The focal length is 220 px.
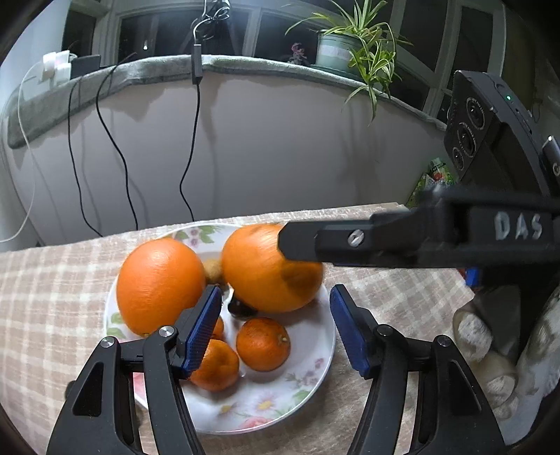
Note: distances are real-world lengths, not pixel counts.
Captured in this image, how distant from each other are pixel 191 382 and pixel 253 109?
386 mm

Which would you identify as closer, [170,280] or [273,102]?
[170,280]

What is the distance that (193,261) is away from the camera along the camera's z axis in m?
0.138

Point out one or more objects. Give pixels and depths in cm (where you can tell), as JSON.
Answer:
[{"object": "potted plant", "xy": [336, 49]}, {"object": "kiwi", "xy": [214, 270], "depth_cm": 16.0}, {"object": "plate", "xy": [308, 382], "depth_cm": 11.7}]

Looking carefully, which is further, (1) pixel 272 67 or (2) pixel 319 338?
(1) pixel 272 67

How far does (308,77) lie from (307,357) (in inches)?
16.09

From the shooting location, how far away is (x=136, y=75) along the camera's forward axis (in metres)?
0.201

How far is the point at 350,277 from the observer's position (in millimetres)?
228

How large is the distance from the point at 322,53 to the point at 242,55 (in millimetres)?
677

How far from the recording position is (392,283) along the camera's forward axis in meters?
0.229

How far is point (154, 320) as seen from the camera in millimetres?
106

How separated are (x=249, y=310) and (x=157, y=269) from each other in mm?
79

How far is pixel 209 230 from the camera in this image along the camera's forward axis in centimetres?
19.9

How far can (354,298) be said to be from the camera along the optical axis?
0.683 feet

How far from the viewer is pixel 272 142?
39.3 centimetres

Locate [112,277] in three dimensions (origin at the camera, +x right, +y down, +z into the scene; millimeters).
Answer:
(-168, 46, 170)

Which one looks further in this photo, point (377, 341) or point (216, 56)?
point (216, 56)

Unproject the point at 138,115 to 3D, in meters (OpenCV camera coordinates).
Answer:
(-0.224, -0.192, 0.259)
